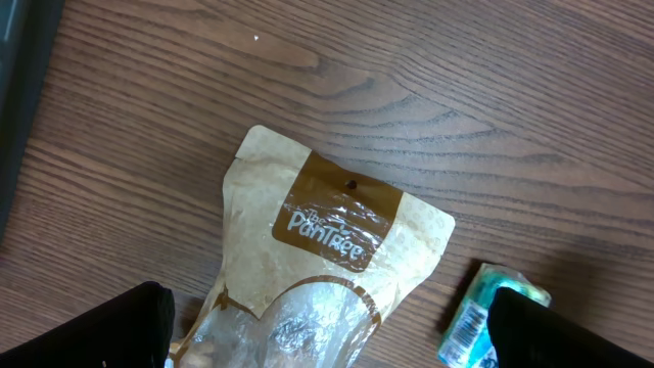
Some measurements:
how far to strafe and how far to raise or lower to aim at the green packet located at (466, 351)
A rough figure will do. -> right: 94 mm and down: 126 mm
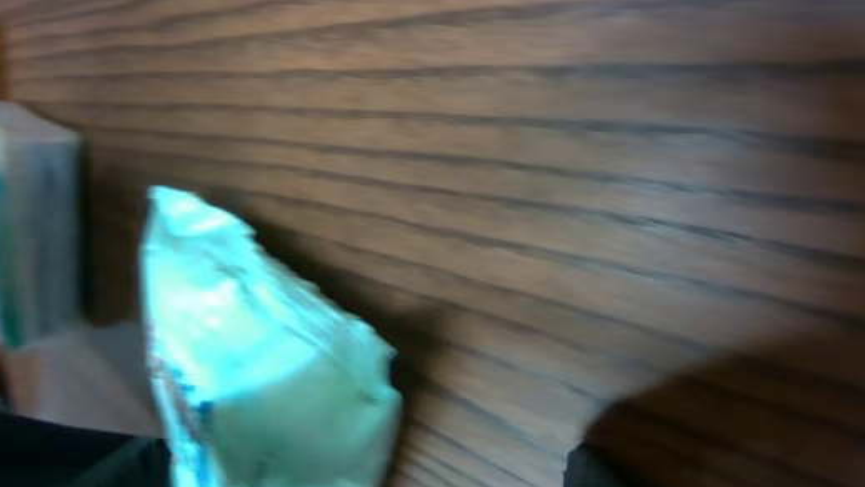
how far to strafe and how far to raise or lower to aim at the green packet located at (277, 396)
A rough figure will do. -> left: 20 mm and up: 5 mm
